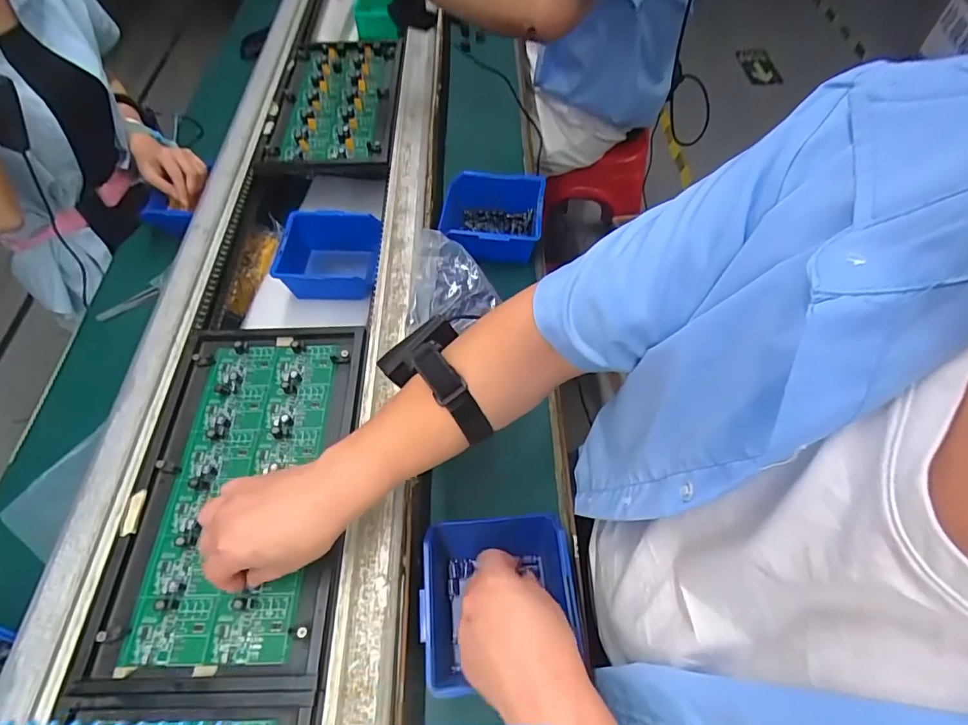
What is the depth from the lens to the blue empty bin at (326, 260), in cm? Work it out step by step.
Edge pixels: (274, 258), (378, 258)
True span across the line of sight: about 14.5 cm
Apparent span = 378 - 274 = 104 px
Focal length: about 510 px
Distance from the camera = focal length * true span / apparent span = 510 * 14.5 / 104 = 71.1 cm
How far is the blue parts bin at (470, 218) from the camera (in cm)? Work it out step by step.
Edge pixels: (439, 218), (542, 218)
True span across the line of sight: about 13.6 cm
Apparent span = 542 - 439 = 103 px
Distance from the camera = focal length * true span / apparent span = 510 * 13.6 / 103 = 67.3 cm
